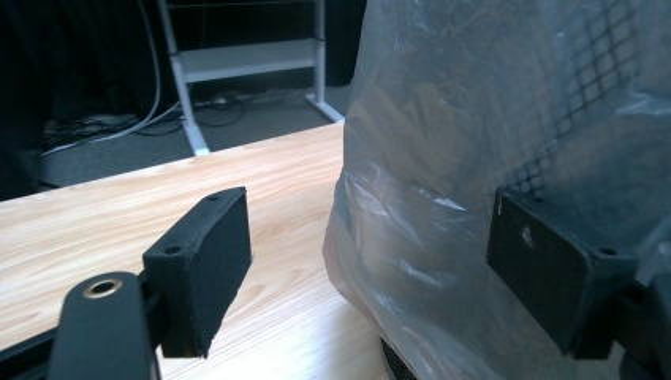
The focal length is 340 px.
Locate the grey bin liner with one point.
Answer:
(443,159)

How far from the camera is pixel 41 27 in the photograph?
5.034ft

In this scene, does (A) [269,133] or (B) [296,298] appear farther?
(A) [269,133]

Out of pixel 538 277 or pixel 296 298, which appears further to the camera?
pixel 296 298

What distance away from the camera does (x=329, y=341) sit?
0.263m

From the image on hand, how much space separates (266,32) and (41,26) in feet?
3.281

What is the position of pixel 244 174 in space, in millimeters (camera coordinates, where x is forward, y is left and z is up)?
(427, 114, 20)

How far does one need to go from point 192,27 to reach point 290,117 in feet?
2.147

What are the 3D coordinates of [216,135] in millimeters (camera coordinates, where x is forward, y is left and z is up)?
(1745, 610, 281)

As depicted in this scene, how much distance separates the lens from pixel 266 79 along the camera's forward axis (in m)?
2.134

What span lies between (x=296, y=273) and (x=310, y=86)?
207.7 cm

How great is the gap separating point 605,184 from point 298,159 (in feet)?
1.316

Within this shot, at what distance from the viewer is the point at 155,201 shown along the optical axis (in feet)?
1.248

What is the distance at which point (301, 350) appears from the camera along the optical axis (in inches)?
10.10

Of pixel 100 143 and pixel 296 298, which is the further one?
pixel 100 143

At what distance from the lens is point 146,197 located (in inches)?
15.20

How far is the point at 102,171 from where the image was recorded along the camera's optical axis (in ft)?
4.839

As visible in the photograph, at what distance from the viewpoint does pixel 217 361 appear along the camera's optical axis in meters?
0.248
